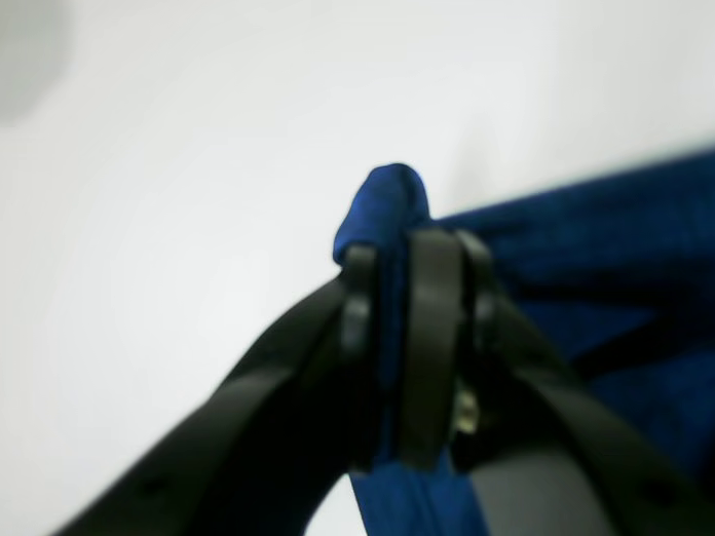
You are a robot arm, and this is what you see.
the spot at pixel (x=488, y=14) depth from viewpoint: 22.3 cm
the spot at pixel (x=295, y=366) depth estimate: 8.5 cm
the spot at pixel (x=551, y=161) distance from lens: 20.2 cm
lens-to-spot at pixel (x=698, y=126) distance: 19.1 cm
the spot at pixel (x=466, y=88) z distance from camera: 21.8 cm
the spot at pixel (x=287, y=216)-the spot at pixel (x=549, y=226) closer to camera: the spot at pixel (x=549, y=226)
